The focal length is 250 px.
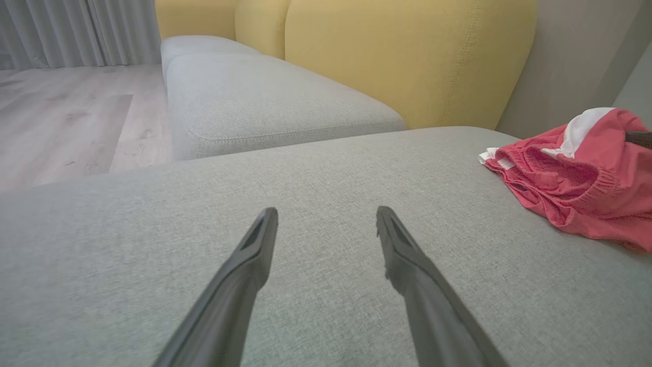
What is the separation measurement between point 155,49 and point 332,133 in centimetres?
326.9

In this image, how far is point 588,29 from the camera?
560mm

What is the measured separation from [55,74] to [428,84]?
3300 millimetres

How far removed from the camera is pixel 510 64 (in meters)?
0.63

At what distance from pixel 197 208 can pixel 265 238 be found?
15.0 cm

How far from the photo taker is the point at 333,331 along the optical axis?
0.437 feet

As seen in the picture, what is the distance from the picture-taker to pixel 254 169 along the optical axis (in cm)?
27.5

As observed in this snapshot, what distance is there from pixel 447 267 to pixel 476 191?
13.2 centimetres

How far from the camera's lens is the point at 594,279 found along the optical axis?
0.19 m

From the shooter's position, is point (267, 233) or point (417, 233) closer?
point (267, 233)

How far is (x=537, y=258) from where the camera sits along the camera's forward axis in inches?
7.70

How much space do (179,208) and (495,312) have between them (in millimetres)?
245

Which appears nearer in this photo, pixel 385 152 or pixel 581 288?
pixel 581 288

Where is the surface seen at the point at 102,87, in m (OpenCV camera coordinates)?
(-1.747, -0.829, 1.853)

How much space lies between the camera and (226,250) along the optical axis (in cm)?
17.1

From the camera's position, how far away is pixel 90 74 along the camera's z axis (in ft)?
7.23

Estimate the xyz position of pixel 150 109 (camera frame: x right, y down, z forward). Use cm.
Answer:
(-109.7, -52.9, 151.2)

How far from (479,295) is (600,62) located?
2.593 feet

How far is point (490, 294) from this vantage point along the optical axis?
0.16m

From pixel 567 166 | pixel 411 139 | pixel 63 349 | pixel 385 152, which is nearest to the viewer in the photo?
pixel 63 349

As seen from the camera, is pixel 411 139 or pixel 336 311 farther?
pixel 411 139

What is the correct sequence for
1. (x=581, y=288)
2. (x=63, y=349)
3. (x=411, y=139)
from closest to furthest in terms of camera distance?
(x=63, y=349), (x=581, y=288), (x=411, y=139)

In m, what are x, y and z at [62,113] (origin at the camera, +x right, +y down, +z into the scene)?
(-1.540, -0.473, 1.369)
